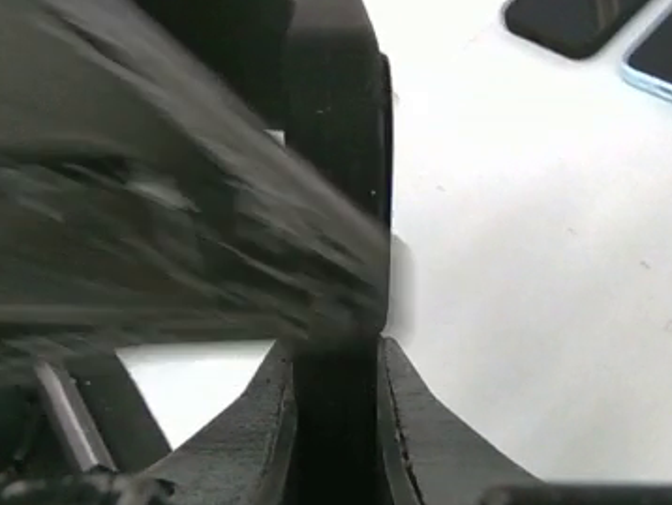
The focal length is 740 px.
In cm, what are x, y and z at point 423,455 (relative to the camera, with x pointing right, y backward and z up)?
(1.0, -8.6, -2.4)

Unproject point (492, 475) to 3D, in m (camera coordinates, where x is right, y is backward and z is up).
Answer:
(0.017, -0.079, -0.024)

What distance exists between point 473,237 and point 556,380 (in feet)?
0.318

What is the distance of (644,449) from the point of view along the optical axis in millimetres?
322

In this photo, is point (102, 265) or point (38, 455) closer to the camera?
point (102, 265)

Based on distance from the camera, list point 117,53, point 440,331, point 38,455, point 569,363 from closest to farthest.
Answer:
point 117,53 → point 569,363 → point 440,331 → point 38,455

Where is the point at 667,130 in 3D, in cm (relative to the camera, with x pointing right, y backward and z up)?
(18.4, -40.5, 6.8)

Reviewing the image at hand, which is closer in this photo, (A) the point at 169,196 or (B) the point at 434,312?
(A) the point at 169,196

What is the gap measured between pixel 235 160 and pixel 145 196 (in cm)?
1.1

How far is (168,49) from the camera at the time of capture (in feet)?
0.263

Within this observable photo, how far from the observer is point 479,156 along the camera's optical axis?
1.448ft

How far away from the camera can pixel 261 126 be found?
0.084m

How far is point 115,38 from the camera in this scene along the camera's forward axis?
7.7 centimetres

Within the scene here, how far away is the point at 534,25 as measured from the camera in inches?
18.45

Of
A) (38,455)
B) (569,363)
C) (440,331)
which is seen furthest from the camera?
(38,455)

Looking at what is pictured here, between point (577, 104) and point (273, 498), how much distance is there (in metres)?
0.408

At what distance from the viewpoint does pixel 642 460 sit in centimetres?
32.0

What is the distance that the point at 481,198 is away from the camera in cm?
42.5

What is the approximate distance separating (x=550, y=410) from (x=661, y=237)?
10.8 cm

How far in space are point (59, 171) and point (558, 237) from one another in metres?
0.346

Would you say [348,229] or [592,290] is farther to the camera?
[592,290]

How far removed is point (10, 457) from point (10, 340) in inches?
14.85

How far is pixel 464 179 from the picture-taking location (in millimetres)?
436
